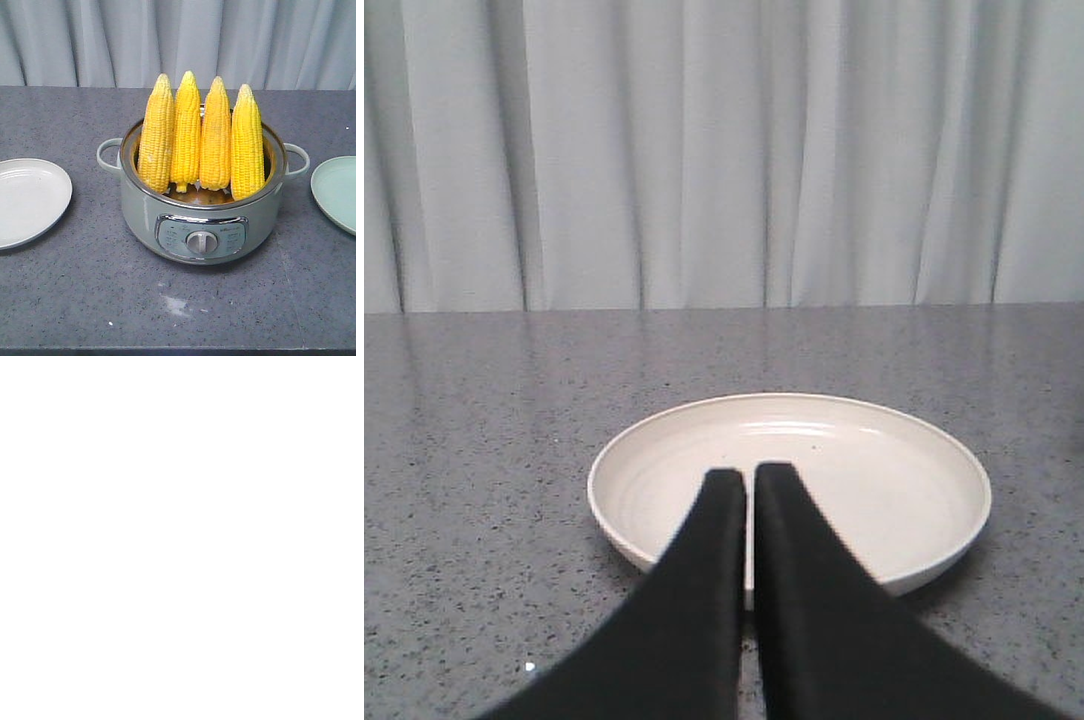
the white plate at (884, 480) z-depth (centimetres):
40.1
point (672, 230) range from camera (centimetres):
75.6
greater camera distance (point (989, 630), point (572, 570)):
point (572, 570)
depth at point (385, 322) (centimetres):
73.7
lens-to-point (767, 208) distance (centimetres):
75.4
depth at point (401, 651) (centimetres):
30.0
